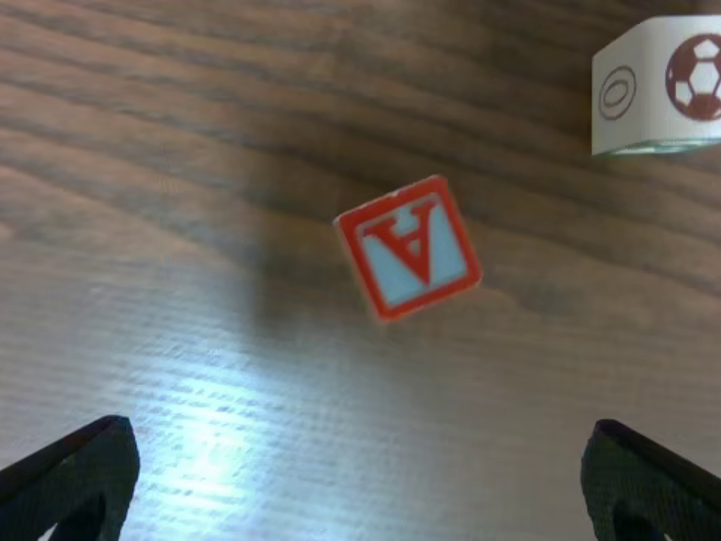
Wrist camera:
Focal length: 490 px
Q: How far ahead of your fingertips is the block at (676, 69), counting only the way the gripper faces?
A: 62 mm
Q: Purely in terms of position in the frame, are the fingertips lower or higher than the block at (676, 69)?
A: lower
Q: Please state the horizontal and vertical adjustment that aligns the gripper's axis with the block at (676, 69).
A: 82 mm to the right and 64 mm up
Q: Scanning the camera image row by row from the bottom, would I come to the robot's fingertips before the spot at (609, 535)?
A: no
